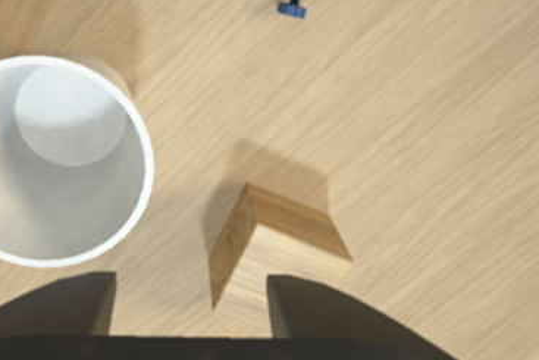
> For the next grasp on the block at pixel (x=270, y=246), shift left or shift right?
Right
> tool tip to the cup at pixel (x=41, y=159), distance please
20.2 cm
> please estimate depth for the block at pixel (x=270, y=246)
29.8 cm
